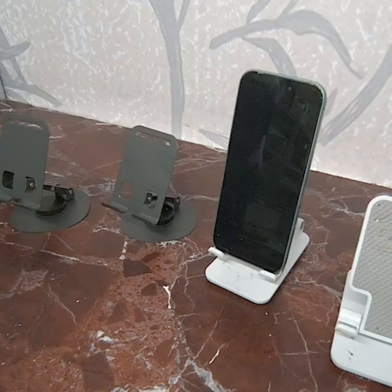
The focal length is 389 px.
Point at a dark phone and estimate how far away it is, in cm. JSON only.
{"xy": [266, 172], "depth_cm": 31.4}
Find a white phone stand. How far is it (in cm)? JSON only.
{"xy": [257, 282], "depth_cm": 34.6}
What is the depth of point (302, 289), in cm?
35.5
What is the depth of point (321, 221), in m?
0.444
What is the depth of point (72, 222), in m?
0.421
